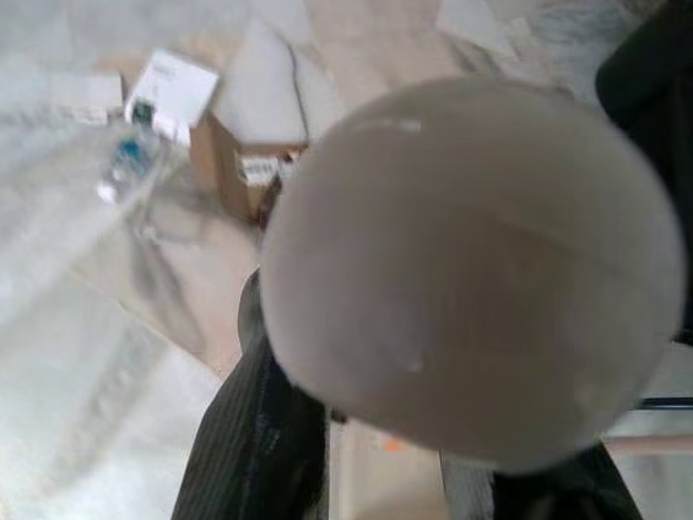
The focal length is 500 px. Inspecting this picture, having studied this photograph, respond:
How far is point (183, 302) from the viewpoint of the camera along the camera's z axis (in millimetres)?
759

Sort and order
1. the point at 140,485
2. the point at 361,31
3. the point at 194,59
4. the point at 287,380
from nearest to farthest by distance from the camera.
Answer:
the point at 287,380 < the point at 140,485 < the point at 194,59 < the point at 361,31

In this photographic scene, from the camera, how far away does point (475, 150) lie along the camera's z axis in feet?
0.263

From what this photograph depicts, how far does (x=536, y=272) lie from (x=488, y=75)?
3.761 ft

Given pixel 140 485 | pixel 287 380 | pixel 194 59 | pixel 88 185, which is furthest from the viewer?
pixel 194 59

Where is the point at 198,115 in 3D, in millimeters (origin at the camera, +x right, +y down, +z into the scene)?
(-242, -235, 818)

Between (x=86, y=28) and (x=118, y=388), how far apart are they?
1.978 feet

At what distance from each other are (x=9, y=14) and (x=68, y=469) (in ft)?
2.378

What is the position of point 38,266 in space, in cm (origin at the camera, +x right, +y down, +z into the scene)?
(-44.2, 1.0, 71.3)

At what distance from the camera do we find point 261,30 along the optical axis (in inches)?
37.62

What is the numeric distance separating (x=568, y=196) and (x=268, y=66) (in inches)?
37.07

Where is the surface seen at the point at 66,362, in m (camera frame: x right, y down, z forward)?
(-0.388, 0.142, 0.689)

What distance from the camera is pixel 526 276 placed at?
0.243ft

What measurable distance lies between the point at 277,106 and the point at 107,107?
28.3cm

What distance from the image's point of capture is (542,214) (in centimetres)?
7.6

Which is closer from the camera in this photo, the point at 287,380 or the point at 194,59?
the point at 287,380

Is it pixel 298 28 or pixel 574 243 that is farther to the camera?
pixel 298 28

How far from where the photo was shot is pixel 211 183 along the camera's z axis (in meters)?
0.716

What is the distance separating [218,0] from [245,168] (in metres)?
0.355

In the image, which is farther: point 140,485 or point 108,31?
point 108,31

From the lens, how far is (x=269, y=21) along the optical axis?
3.176 feet

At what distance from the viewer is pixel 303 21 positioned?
0.994m

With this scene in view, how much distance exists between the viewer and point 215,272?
78.8 cm
